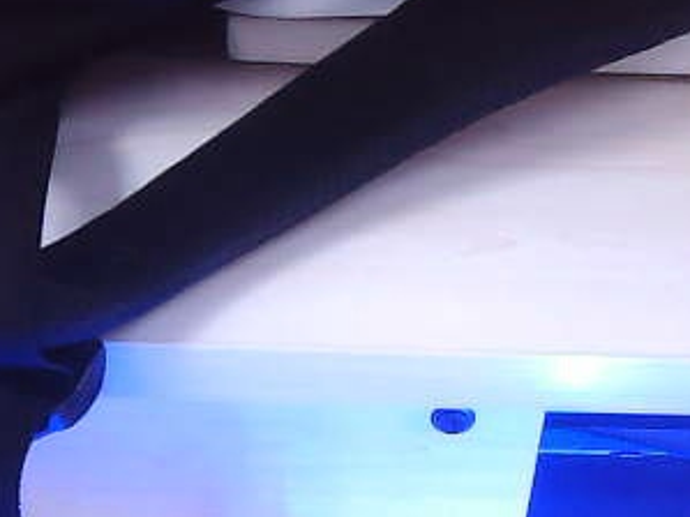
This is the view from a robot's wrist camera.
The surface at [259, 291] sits 13 inches from the camera.
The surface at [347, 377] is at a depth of 13 inches.
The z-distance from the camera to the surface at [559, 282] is 13 inches.
